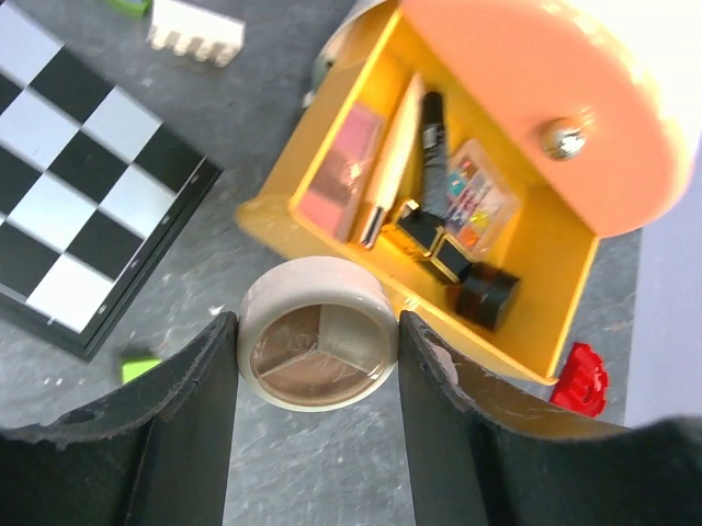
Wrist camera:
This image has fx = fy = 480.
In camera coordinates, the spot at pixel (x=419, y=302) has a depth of 26.1 cm.
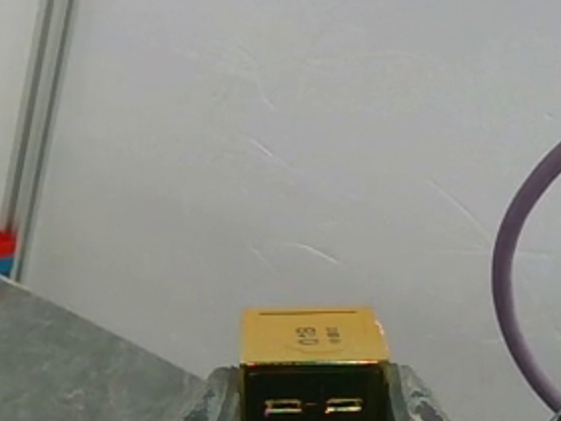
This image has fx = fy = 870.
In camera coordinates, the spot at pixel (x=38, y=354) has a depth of 85.5 cm.
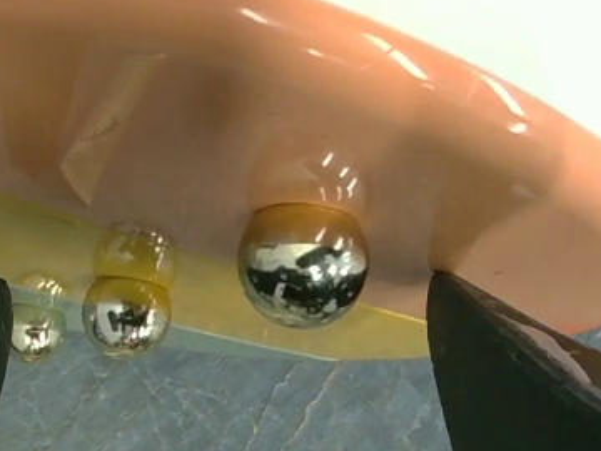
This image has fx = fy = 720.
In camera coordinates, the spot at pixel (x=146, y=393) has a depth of 32.5 cm.
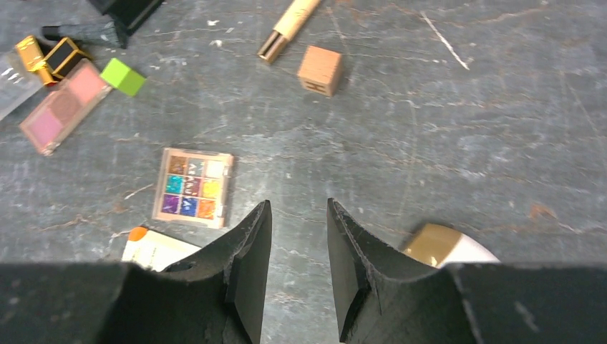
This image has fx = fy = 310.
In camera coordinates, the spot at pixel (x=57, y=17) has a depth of 36.0 cm.
